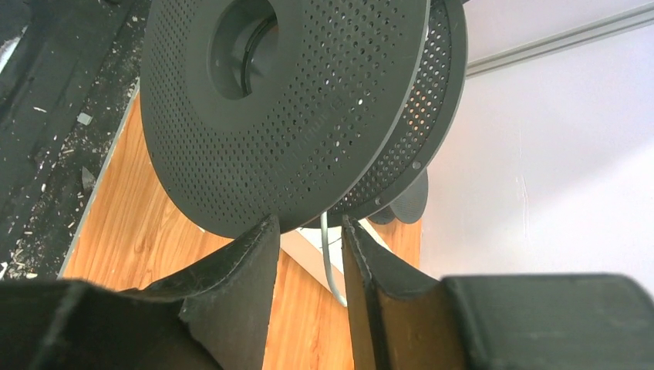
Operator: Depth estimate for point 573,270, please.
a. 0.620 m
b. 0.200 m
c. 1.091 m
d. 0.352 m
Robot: a. 0.620 m
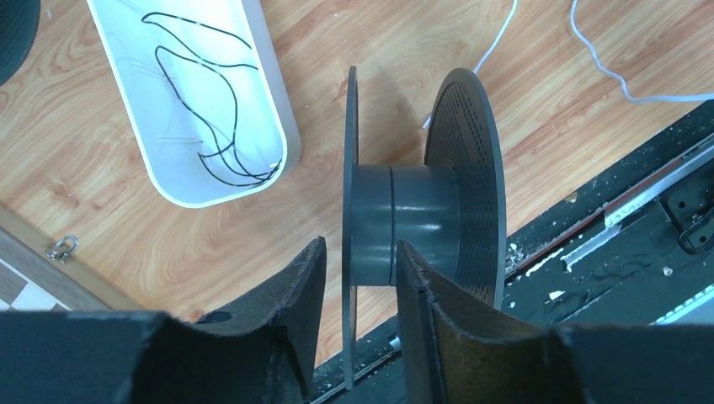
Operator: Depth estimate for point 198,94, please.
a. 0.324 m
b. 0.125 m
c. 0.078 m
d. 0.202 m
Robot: a. 0.324 m
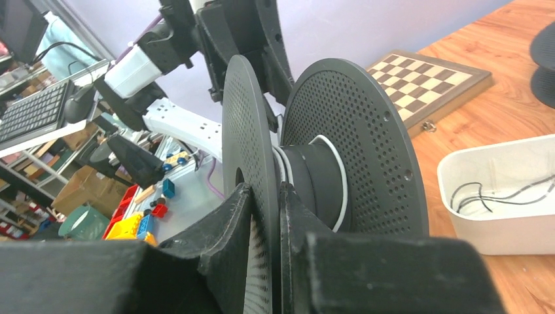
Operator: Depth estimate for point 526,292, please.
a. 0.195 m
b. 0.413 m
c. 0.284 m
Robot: c. 0.284 m
